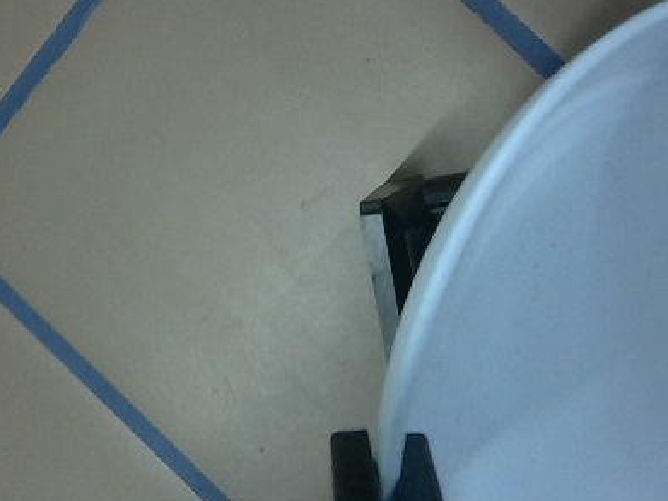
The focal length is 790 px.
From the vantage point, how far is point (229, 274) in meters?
0.36

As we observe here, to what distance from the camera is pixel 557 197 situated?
0.20 m

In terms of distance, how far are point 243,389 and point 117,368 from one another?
0.06m

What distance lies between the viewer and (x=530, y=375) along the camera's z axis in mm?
215

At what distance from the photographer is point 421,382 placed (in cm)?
19.5

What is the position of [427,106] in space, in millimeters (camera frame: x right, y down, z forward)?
(39, -59, 324)

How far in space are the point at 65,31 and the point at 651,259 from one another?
26.3 cm

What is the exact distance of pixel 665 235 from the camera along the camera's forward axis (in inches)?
8.62

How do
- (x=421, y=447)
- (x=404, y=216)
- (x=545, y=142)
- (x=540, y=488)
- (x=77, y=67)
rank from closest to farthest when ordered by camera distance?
(x=421, y=447)
(x=545, y=142)
(x=540, y=488)
(x=404, y=216)
(x=77, y=67)

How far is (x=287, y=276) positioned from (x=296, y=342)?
0.100 ft

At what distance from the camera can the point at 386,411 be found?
0.528ft

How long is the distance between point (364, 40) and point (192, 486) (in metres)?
0.22

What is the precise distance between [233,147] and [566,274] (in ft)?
0.58

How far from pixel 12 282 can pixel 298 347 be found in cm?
14.1

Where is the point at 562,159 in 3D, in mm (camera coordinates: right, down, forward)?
(58, -23, 202)

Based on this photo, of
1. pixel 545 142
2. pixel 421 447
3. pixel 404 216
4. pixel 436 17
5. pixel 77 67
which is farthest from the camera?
pixel 77 67

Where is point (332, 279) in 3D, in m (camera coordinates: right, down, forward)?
(-0.001, 0.013, 0.347)

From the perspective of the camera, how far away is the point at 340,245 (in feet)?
1.13

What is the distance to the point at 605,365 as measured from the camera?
8.73 inches

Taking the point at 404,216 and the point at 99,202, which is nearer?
the point at 404,216

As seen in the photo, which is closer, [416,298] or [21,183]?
[416,298]

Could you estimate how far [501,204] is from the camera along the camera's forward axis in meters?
0.20

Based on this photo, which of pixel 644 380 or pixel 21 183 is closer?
pixel 644 380
